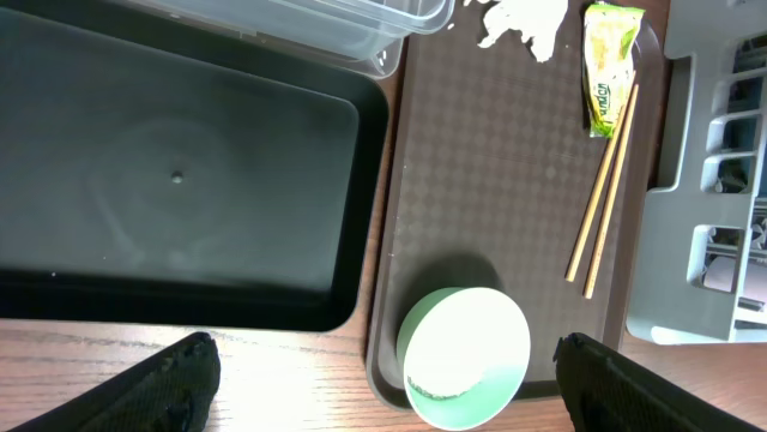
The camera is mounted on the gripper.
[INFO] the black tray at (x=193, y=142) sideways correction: left 136 mm
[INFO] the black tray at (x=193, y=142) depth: 273 mm
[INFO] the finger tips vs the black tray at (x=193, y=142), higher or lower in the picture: lower
